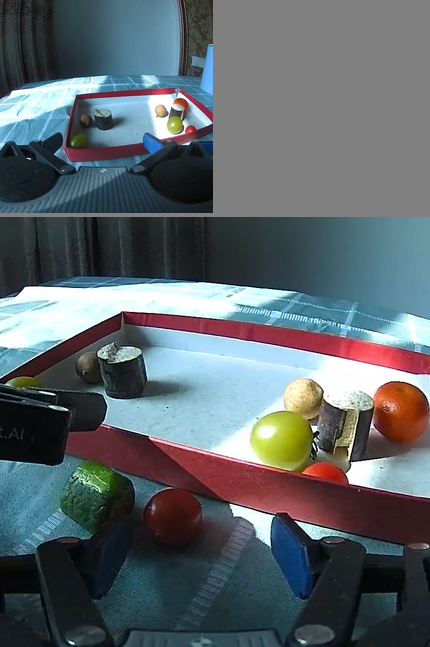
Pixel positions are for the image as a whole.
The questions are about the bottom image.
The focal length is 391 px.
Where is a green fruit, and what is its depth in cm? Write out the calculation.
Position in the image: (281, 441)
Edges: (251, 431), (314, 446)
Size in pixels = √((314 − 251)² + (446 − 431)²) = 65 px
Physical size ≈ 3.5 cm
Depth = focal length × physical size / size in pixels = 391 × 3.5 / 65 = 21.1 cm
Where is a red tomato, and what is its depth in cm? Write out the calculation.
Position in the image: (173, 515)
Edges: (172, 487), (172, 548)
Size in pixels = 548 − 487 = 61 px
Physical size ≈ 2.8 cm
Depth = focal length × physical size / size in pixels = 391 × 2.8 / 61 = 17.9 cm
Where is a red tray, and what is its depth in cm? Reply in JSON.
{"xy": [309, 492], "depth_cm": 17.1}
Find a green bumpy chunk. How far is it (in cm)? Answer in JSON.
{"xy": [96, 495], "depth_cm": 17.2}
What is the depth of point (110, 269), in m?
1.049
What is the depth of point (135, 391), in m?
0.291
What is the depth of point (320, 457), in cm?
23.1
